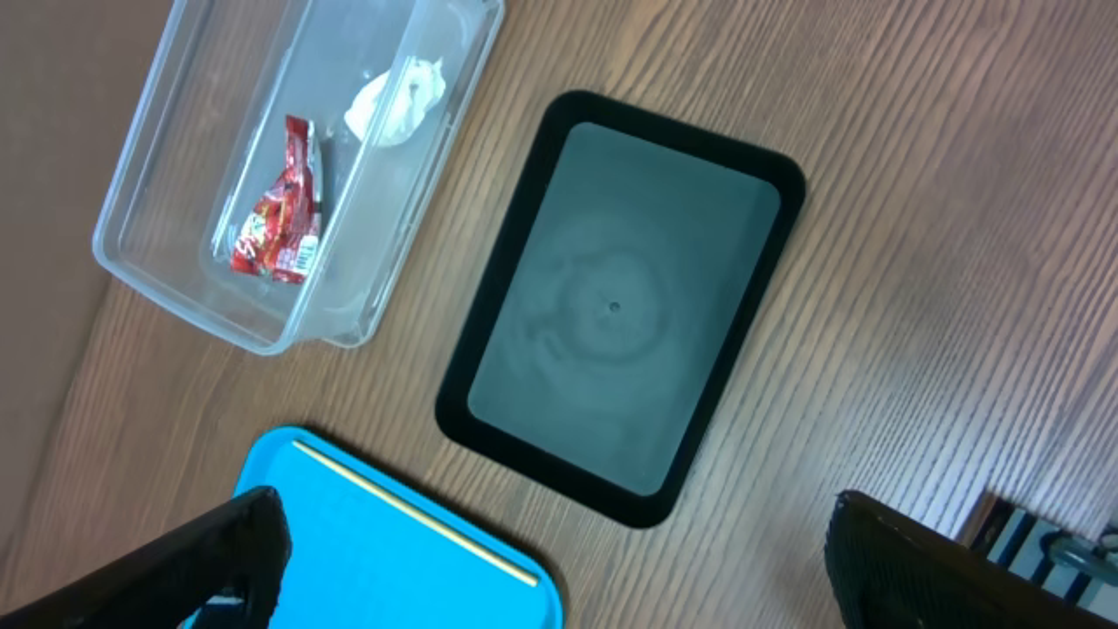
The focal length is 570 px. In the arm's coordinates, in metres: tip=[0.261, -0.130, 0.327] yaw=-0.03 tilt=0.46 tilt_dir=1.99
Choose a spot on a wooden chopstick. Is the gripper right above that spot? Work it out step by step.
Wooden chopstick: at (498, 561)
Going straight down, the gripper lands at: (650, 353)
Error right in the image ≈ -0.117 m
Error up in the image ≈ -0.169 m
Image right, in the arm's axes = (cos(yaw), sin(yaw)) = (cos(-0.03), sin(-0.03)) = (1.000, -0.030)
Image up, in the arm's axes = (-sin(yaw), cos(yaw)) = (0.030, 1.000)
Move = error right × image right + error up × image up = -0.117 × (1.000, -0.030) + (-0.169) × (0.030, 1.000) = (-0.122, -0.165) m
New position = tip + move = (0.261, -0.130) + (-0.122, -0.165) = (0.139, -0.295) m
Distance to move = √((-0.122)² + (-0.165)²) = 0.205 m
Lined up (within 0.02 m)? 0.205 ≥ 0.02, so no
